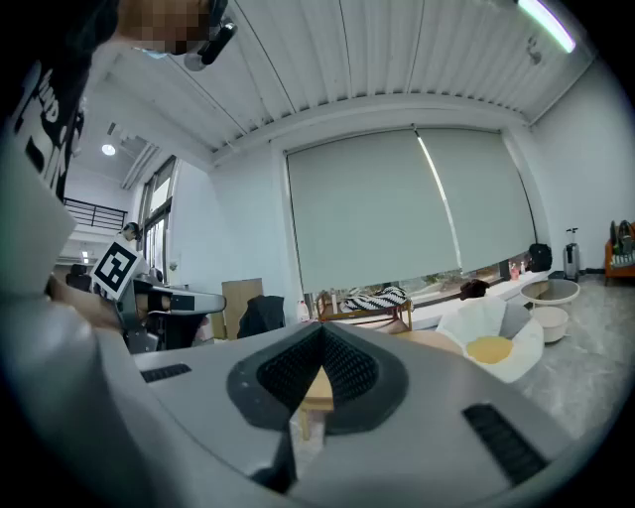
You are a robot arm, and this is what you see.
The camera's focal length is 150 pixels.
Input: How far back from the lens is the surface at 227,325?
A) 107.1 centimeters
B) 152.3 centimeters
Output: B
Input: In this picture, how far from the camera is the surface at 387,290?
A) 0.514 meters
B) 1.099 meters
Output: B
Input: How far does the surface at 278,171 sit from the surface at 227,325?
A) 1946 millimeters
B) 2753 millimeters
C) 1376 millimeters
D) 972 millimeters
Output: A
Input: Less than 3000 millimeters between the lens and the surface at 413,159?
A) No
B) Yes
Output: B
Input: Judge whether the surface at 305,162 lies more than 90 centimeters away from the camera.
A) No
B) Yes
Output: B
